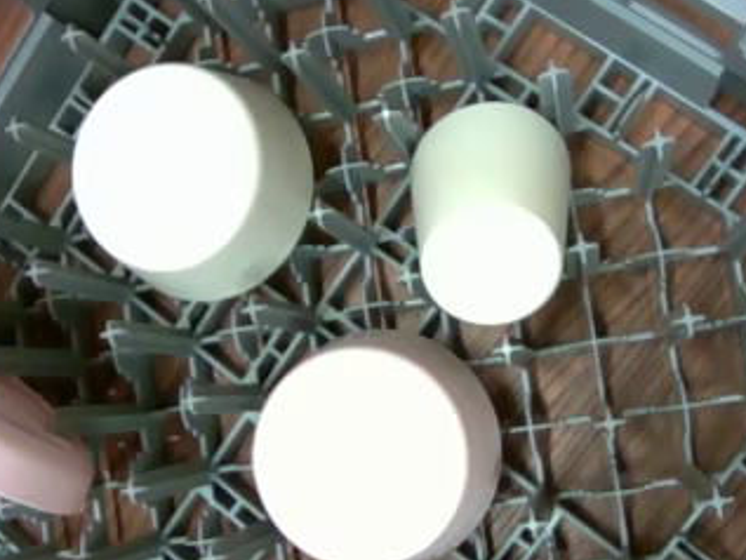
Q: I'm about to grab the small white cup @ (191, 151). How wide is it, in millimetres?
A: 111 mm
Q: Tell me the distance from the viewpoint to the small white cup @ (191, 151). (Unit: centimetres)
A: 35.5 cm
